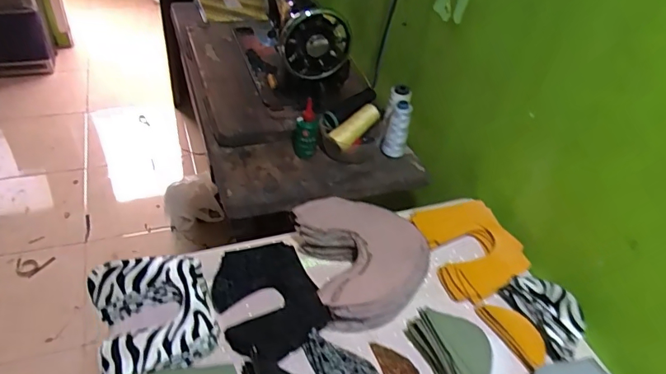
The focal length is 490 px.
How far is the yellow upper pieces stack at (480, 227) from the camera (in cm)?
76.5
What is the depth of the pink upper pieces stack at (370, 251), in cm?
71.1
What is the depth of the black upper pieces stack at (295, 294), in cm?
67.1
